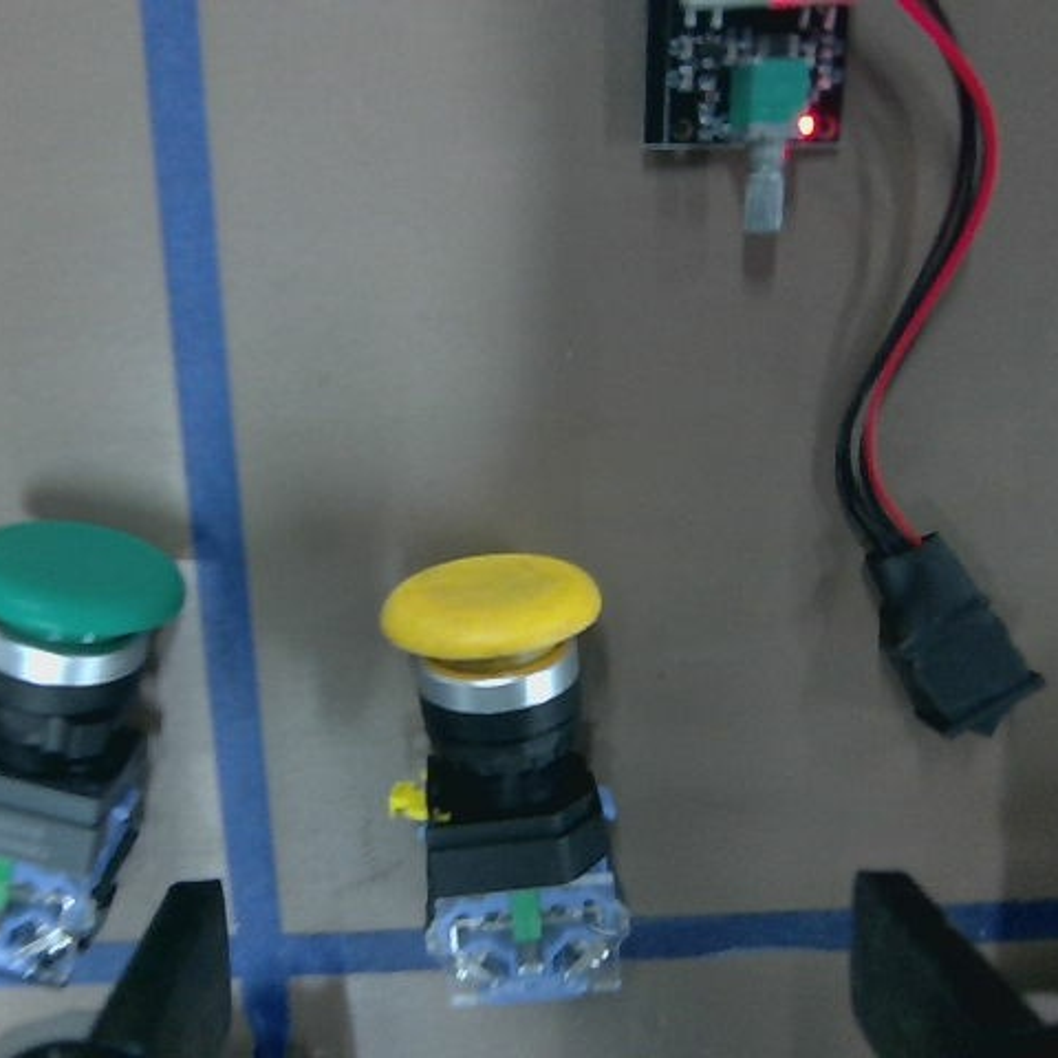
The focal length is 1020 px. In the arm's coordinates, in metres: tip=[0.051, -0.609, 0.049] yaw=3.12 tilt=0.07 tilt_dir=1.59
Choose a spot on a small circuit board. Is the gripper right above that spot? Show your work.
Small circuit board: at (702, 45)
Where the gripper would land: (521, 835)
Gap right in the picture: about 0.033 m
Gap up in the picture: about 0.136 m
Picture right, in the arm's axes = (cos(yaw), sin(yaw)) = (cos(3.12), sin(3.12)) = (-1.000, 0.022)
Picture up, in the arm's axes = (-sin(yaw), cos(yaw)) = (-0.022, -1.000)
Move = gap right * picture right + gap up * picture up = 0.033 * (-1.000, 0.022) + 0.136 * (-0.022, -1.000) = (-0.036, -0.135) m
Goal = tip + move = (0.051, -0.609) + (-0.036, -0.135) = (0.015, -0.744) m
Distance to move = sqrt((-0.036)^2 + (-0.135)^2) = 0.140 m
Lined up (within 0.02 m)? 0.140 >= 0.02, so no
